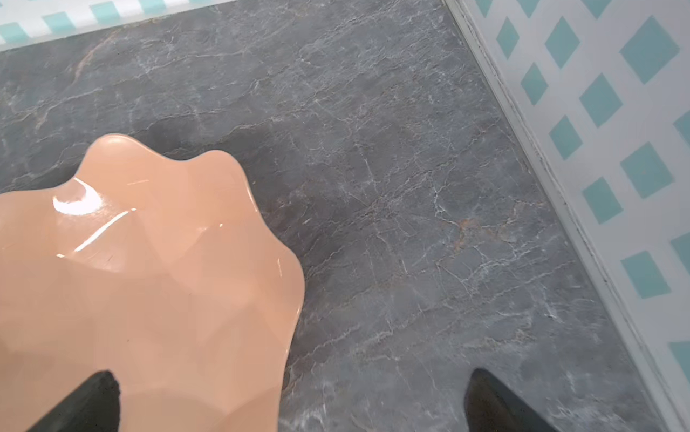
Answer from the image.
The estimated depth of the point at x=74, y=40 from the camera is 0.374 m.
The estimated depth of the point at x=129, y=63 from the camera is 0.367 m.
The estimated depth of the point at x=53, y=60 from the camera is 0.363 m.
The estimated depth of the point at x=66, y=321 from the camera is 0.255 m.
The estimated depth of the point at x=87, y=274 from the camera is 0.268 m.
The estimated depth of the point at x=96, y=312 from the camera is 0.263 m.
